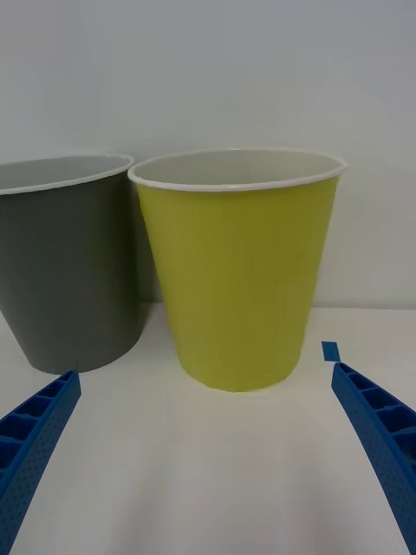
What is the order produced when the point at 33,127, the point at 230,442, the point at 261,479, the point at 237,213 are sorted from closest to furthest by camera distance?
the point at 237,213 → the point at 261,479 → the point at 230,442 → the point at 33,127

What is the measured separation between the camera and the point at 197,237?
0.919ft

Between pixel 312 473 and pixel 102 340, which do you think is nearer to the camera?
pixel 312 473

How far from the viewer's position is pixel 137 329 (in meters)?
0.460

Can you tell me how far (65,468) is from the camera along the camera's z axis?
0.304 meters

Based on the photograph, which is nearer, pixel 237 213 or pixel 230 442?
pixel 237 213

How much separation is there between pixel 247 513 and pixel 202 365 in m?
0.146

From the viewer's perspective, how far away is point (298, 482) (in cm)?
28.3

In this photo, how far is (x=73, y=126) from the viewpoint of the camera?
43.5 cm

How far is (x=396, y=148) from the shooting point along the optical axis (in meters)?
0.402

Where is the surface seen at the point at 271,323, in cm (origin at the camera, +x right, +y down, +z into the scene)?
(6.5, 4.3, 33.2)

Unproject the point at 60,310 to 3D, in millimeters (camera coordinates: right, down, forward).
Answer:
(-154, 33, 363)

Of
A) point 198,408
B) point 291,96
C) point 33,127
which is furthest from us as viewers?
point 33,127

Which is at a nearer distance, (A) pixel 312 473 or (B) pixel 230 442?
(A) pixel 312 473

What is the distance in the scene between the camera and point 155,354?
44.0 centimetres

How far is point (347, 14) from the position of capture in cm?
34.7

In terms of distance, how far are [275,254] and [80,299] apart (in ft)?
0.695

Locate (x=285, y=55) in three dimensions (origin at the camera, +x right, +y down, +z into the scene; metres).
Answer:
(0.089, -0.247, 0.371)

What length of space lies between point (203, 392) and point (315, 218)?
221mm

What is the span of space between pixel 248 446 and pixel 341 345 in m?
0.196

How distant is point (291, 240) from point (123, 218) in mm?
185

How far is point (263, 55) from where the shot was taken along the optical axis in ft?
1.225

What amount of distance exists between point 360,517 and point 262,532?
77 millimetres
